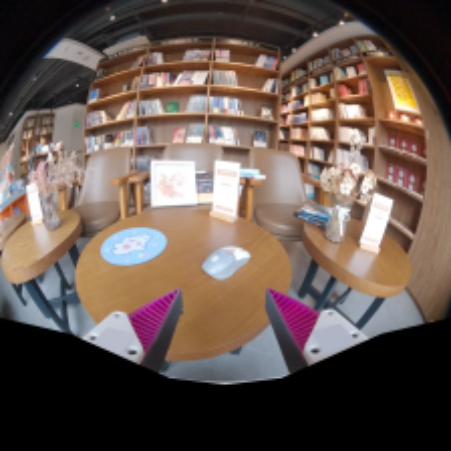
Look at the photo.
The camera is 262 millimetres above the work surface.
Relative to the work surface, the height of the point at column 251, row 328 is 0 millimetres.
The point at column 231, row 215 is 20 millimetres above the work surface.
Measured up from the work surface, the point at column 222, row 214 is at 18 millimetres.
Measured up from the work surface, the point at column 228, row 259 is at 32 millimetres.
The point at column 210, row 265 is 24 millimetres above the work surface.
